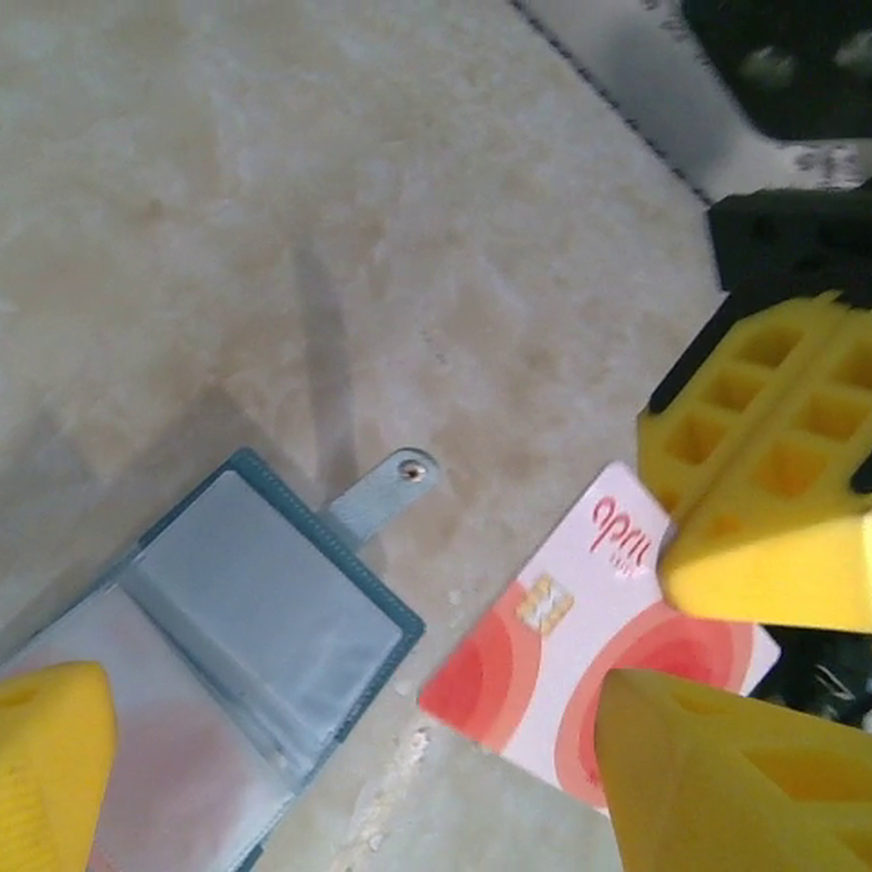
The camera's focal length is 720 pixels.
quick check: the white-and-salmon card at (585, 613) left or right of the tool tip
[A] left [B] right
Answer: [B] right
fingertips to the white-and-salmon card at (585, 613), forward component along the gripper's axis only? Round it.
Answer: 3 cm
